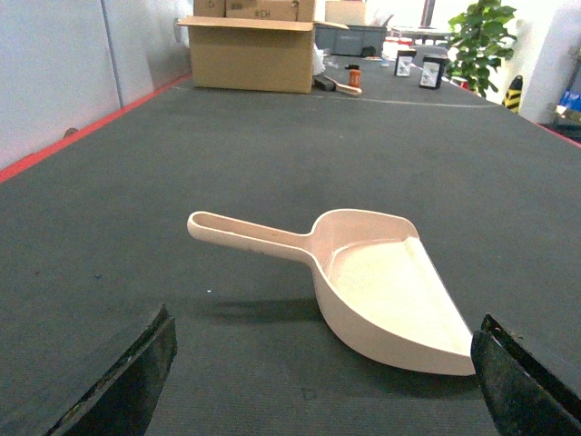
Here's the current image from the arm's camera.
In this picture, how far from the camera is the point at (56, 133)? In centimetres, please. Return JSON.
Answer:
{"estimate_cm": 85}
please estimate depth for the point at (354, 334)
In centimetres, please. Return JSON.
Answer:
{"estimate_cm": 33}
Guess how far the point at (272, 381) is from the lens. In centimetres, please. Return JSON.
Answer:
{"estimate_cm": 32}
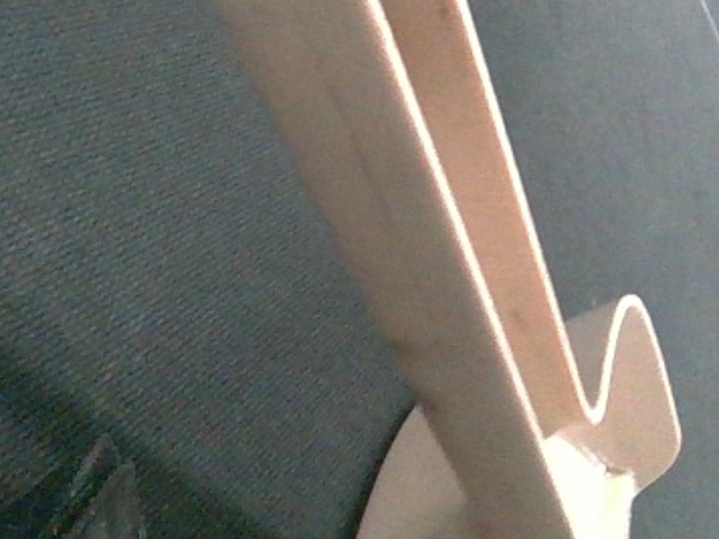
In this picture, how far from the camera is the point at (112, 73)? In centimetres, please. Return JSON.
Answer:
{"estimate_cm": 17}
please estimate depth for the point at (251, 237)
In centimetres, please. Return JSON.
Answer:
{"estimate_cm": 20}
Guess how far the point at (627, 75) is from the lens. In centimetres, please. Return JSON.
Answer:
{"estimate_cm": 59}
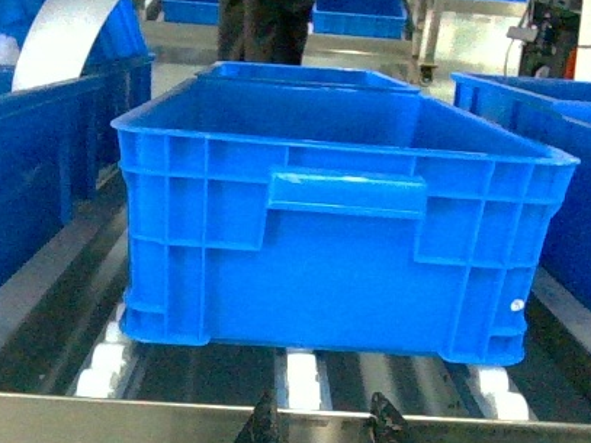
In this picture, how far from the camera is the tray at pixel (343, 254)? In centimetres, please. Return JSON.
Answer:
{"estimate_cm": 42}
please estimate depth for the point at (269, 291)
In centimetres, please. Return JSON.
Answer:
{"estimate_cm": 43}
Guess how far the rail at pixel (16, 436) is from the lens. In centimetres, please. Return JSON.
Answer:
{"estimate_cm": 35}
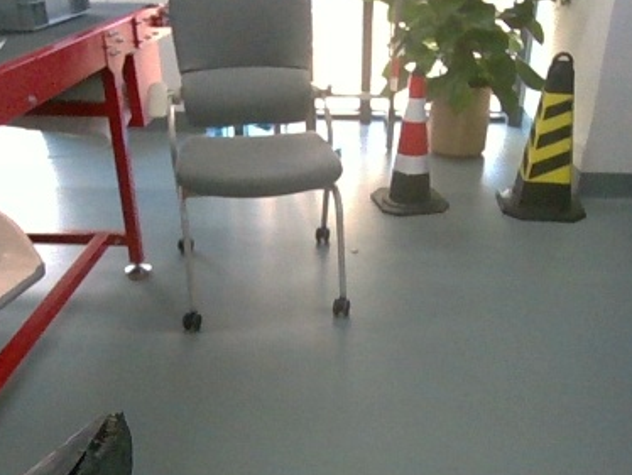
In this picture, how far from the camera is the point at (36, 87)? In centimetres, please. Return JSON.
Answer:
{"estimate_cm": 159}
please estimate depth for the point at (147, 262)
In centimetres, please. Return JSON.
Answer:
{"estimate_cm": 239}
Guess how far the point at (78, 12) is from the lens. In centimetres, please. Return JSON.
Answer:
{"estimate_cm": 216}
